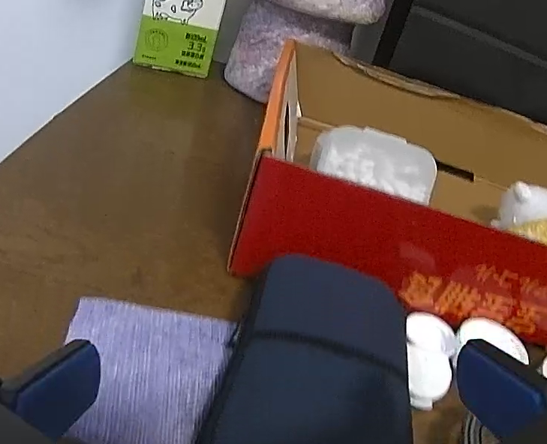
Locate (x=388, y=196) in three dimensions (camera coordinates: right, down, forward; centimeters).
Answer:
(5.1, -1.1, 24.6)

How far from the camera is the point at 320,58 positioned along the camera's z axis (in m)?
0.44

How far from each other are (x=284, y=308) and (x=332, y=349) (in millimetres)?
28

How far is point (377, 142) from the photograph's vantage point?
31.3cm

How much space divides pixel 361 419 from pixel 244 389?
0.04 meters

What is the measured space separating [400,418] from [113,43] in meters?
0.55

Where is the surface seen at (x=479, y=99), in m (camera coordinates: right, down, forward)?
(0.182, -0.107, 0.463)

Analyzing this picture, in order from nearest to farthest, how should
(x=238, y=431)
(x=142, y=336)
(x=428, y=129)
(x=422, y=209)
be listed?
(x=238, y=431)
(x=142, y=336)
(x=422, y=209)
(x=428, y=129)

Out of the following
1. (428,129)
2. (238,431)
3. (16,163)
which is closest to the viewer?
(238,431)

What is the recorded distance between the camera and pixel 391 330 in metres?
0.23

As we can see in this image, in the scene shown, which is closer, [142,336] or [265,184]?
[142,336]

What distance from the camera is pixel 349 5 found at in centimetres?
43.2

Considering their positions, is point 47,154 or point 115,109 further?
point 115,109

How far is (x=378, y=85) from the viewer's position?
1.473ft

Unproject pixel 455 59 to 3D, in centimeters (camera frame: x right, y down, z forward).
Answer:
(15.5, -13.9, 44.9)

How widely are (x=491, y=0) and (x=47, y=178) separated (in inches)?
14.69

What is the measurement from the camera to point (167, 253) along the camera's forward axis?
0.946 feet

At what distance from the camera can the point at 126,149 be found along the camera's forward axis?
1.197 ft

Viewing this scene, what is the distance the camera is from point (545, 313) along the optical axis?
0.28 metres

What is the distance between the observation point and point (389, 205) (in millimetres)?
248

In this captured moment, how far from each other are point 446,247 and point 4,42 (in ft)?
1.98

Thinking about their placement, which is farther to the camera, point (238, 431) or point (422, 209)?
point (422, 209)

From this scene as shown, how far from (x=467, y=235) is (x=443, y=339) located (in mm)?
56
